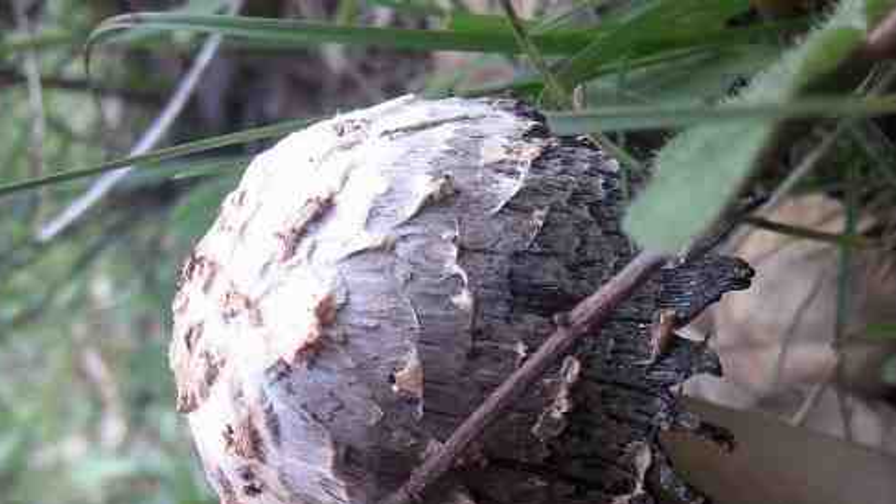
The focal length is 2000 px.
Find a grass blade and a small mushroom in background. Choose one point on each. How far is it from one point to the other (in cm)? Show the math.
Grass blade: pixel (341, 35), depth ≈ 25.7 cm
Small mushroom in background: pixel (431, 330), depth ≈ 23.5 cm
Difference in the image plane ≈ 4.2 cm
Depth difference = 25.7 - 23.5 = 2.2 cm
Straight-line distance = √(difference in the image plane² + depth difference²) = √(4.2² + 2.2²) = 4.7 cm
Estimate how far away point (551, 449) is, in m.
0.237
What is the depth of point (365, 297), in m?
0.237
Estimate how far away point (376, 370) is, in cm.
23.6
